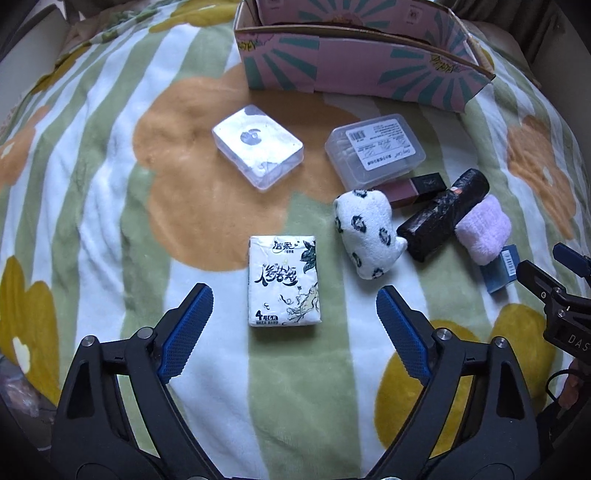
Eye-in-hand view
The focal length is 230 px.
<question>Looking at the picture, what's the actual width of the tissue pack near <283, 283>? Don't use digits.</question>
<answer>Five centimetres</answer>
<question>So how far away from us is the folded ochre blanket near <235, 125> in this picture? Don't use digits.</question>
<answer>No folded ochre blanket in this image</answer>
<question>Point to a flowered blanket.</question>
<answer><111, 177></answer>
